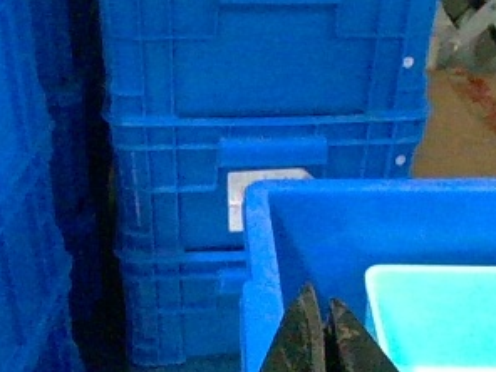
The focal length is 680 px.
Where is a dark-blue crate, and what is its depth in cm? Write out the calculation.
Location: (215, 32)
Edges: (101, 0), (436, 0)
Apparent span = 436 - 101 = 335 px
True span: about 29.6 cm
Distance from the camera = focal length * true span / apparent span = 680 * 29.6 / 335 = 60.1 cm
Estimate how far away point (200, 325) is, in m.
0.761
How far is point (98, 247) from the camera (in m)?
0.775
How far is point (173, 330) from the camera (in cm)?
75.5
